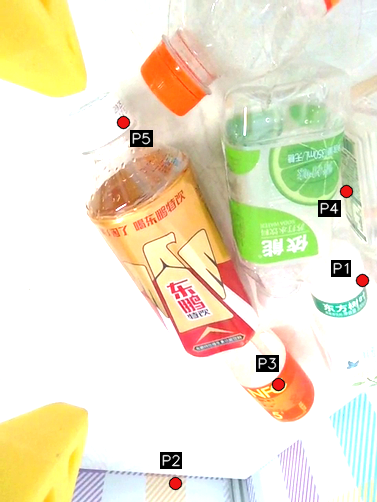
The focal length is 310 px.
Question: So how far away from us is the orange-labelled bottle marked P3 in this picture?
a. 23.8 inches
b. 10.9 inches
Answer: b. 10.9 inches

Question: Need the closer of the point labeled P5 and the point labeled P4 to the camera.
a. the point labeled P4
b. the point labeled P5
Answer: b. the point labeled P5

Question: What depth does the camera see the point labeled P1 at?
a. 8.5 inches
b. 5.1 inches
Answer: a. 8.5 inches

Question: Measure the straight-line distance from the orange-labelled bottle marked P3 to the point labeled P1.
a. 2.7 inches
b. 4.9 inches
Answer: b. 4.9 inches

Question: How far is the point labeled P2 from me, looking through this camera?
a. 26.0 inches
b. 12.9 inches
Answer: a. 26.0 inches

